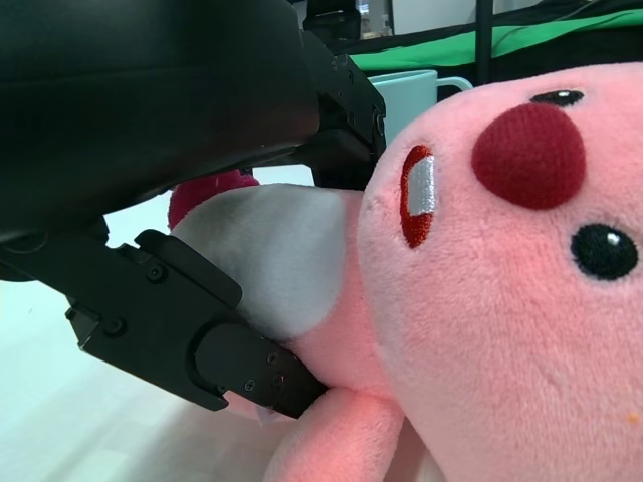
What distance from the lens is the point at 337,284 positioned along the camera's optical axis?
0.285 ft

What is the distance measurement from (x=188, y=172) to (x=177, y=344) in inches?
1.46

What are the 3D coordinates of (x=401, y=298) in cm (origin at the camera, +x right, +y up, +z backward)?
(1.4, -1.1, -7.3)

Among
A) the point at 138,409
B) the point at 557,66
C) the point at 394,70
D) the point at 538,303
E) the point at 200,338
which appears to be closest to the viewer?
the point at 538,303

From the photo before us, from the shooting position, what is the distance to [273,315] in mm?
93

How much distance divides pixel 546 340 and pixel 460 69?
77.9cm

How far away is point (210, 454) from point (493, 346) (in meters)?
0.102

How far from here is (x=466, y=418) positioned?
66 mm

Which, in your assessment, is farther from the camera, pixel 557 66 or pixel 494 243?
pixel 557 66

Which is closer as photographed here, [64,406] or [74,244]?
[74,244]

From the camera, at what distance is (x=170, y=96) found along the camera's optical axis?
0.063 meters

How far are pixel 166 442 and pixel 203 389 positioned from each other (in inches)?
2.34

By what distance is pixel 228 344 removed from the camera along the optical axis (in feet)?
0.290

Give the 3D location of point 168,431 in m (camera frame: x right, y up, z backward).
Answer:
(-0.054, -0.064, -0.134)

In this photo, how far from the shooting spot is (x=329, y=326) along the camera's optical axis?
0.287 feet

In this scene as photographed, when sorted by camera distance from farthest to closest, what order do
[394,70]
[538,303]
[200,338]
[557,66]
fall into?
[394,70] → [557,66] → [200,338] → [538,303]

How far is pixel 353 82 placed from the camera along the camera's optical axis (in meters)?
0.126

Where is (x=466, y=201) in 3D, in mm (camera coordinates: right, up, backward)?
(24, 7, -70)

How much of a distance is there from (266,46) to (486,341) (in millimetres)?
66

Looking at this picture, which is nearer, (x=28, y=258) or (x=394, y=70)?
(x=28, y=258)

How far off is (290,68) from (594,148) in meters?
0.057

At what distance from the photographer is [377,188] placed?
81mm

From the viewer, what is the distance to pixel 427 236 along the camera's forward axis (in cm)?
7.2
